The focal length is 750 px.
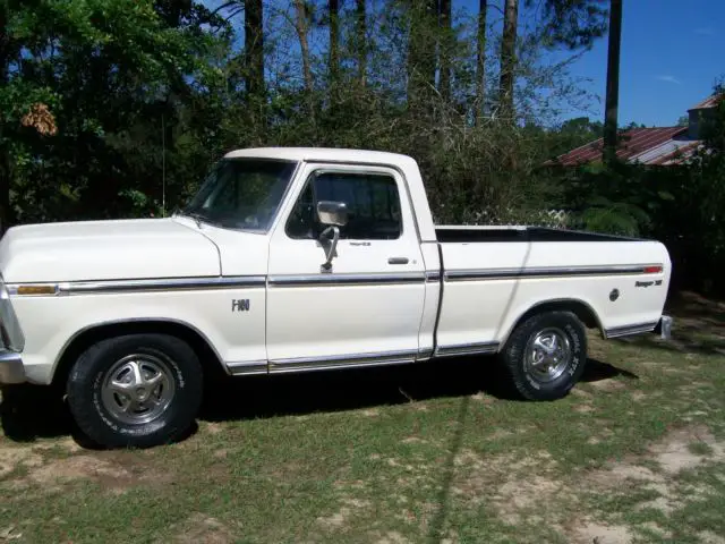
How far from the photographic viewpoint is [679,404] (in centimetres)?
653

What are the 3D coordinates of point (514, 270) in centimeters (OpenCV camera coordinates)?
(121, -1, 601)

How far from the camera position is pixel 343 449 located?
513 centimetres

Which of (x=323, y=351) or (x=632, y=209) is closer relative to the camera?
(x=323, y=351)

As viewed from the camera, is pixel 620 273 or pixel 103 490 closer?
pixel 103 490

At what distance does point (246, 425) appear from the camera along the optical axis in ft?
18.1

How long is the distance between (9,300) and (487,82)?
750 cm

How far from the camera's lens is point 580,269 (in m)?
6.34

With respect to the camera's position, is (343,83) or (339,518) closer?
(339,518)

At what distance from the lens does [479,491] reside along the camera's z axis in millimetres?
4633

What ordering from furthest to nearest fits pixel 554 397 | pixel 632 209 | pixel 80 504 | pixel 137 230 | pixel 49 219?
pixel 632 209 > pixel 49 219 > pixel 554 397 > pixel 137 230 > pixel 80 504

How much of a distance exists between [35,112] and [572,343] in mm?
5701

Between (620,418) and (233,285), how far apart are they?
3.31m

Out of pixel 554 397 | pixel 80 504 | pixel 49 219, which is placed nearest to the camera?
pixel 80 504

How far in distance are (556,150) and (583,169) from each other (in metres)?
1.57

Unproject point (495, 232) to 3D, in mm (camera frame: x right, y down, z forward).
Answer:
(1399, -411, 7934)

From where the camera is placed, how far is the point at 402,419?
229 inches

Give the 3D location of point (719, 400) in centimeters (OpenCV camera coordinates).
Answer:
(315, 113, 664)

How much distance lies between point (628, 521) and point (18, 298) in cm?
377

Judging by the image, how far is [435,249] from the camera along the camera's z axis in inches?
223

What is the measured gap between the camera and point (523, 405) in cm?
630

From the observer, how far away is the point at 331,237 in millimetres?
5195

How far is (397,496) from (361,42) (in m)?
6.96
